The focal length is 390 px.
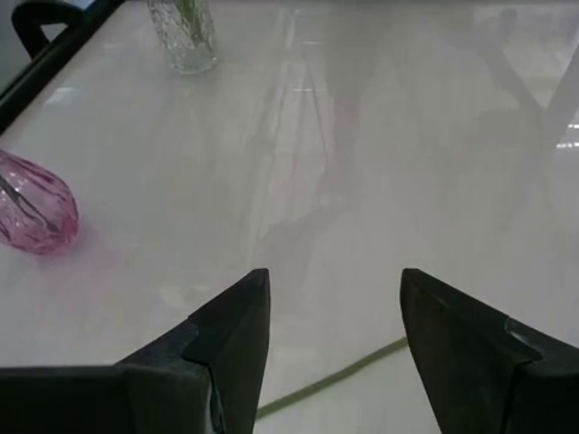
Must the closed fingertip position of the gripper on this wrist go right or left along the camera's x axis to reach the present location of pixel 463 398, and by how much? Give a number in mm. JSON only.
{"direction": "right", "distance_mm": 20}

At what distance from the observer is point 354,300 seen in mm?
260

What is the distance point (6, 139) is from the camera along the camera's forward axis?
408 mm

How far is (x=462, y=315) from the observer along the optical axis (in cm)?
7.4

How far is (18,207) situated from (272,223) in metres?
0.176

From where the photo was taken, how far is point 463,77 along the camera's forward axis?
0.413 metres

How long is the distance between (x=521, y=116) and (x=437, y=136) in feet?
0.291

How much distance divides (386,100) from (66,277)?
329mm

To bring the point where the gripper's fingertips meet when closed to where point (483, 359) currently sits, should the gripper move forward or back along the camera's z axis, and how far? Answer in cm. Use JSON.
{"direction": "back", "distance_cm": 4.4}

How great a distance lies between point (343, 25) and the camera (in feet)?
1.656

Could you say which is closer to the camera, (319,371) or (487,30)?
(319,371)

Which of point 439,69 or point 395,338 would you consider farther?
point 439,69

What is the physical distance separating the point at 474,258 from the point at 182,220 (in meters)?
0.224

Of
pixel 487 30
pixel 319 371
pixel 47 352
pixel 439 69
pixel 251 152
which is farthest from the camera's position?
pixel 487 30

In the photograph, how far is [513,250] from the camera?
0.897ft

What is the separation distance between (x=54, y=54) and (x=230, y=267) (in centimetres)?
40.2

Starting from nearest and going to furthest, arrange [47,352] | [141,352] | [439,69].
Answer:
[141,352]
[47,352]
[439,69]

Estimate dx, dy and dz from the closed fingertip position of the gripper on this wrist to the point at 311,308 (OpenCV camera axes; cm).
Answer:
(0.2, 4.1, 15.1)

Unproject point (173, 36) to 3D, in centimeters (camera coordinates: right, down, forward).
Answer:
(-12.8, -19.9, 43.5)

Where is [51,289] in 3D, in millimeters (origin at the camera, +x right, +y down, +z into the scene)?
(-174, 53, 287)

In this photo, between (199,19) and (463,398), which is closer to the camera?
(463,398)

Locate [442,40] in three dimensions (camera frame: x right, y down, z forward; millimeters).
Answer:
(184, -213, 464)

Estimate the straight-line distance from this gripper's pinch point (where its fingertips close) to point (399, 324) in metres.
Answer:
0.157

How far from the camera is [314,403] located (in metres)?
0.222

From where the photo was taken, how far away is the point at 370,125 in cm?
37.5

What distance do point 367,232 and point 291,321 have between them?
0.090 metres

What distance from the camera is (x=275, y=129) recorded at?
1.255 feet
